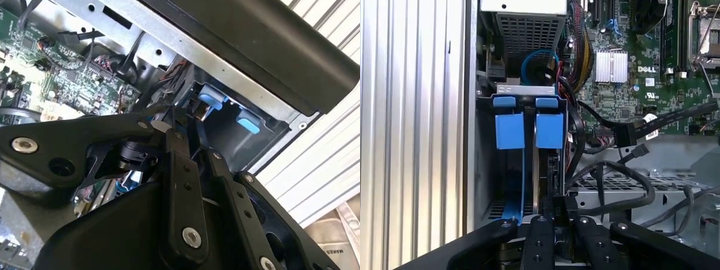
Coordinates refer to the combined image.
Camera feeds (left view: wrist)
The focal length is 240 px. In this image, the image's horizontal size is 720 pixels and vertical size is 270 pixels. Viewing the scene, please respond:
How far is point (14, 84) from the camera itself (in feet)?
0.980

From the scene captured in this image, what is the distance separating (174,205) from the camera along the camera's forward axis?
0.071m

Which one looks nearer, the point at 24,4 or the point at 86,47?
the point at 24,4

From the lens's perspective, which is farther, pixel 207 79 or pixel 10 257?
pixel 10 257

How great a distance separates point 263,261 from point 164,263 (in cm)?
2.8

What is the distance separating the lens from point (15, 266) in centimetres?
33.0

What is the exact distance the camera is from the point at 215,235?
0.254ft

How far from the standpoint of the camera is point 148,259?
6.1cm

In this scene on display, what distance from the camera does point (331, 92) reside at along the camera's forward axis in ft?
0.434

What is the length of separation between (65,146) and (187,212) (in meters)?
0.044

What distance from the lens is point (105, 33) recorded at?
190 millimetres

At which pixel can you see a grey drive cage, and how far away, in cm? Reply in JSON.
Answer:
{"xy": [224, 135], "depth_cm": 23.2}

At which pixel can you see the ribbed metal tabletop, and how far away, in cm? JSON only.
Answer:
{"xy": [334, 158], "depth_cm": 35.6}

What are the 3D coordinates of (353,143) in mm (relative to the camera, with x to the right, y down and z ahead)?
(250, 12, 340)

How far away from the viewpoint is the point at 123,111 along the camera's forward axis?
12.28 inches

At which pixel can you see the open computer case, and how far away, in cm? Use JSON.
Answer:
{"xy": [272, 45], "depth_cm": 12.2}

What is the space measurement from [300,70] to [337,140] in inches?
10.57

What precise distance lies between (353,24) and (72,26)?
32.0 centimetres

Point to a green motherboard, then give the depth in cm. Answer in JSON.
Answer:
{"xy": [65, 69], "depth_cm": 28.7}

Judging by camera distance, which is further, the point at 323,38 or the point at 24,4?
the point at 24,4

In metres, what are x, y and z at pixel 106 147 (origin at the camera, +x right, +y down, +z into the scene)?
(-0.029, 0.005, 0.092)
